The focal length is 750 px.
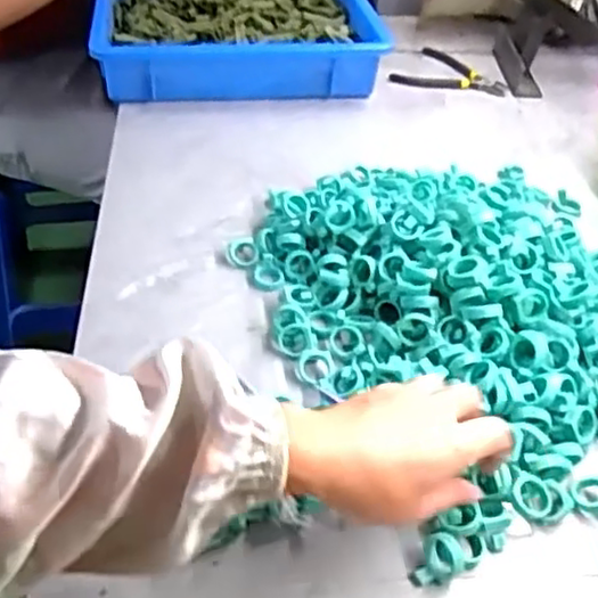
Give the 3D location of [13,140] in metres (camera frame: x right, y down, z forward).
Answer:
(-0.458, -0.254, 1.146)

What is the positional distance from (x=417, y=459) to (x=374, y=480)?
0.113 feet

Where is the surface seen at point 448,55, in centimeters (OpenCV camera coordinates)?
(21.8, -36.1, 110.5)

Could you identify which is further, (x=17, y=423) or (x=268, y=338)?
(x=268, y=338)

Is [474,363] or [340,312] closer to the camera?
[474,363]

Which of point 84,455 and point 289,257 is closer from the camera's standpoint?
point 84,455

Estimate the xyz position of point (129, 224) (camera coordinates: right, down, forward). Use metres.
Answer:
(-0.171, -0.075, 0.733)

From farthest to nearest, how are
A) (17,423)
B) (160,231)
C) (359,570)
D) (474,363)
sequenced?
(160,231) → (474,363) → (359,570) → (17,423)

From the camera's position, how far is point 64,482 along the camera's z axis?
1.144 feet

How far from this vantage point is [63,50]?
1.17 m

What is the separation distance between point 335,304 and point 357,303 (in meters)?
0.02

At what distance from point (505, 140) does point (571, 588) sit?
0.65m

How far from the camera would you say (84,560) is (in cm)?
40.2

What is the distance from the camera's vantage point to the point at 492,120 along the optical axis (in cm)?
100.1

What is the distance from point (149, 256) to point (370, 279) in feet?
0.68

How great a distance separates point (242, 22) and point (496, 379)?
27.57 inches

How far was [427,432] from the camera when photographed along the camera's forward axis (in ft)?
1.44

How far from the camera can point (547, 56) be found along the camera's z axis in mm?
1098

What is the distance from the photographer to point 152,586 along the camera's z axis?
0.45 m

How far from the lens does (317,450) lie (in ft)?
1.30

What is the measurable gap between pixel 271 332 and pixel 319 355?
0.05 m

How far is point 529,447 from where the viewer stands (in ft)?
1.77

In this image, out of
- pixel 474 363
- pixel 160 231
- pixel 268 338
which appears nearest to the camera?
pixel 474 363
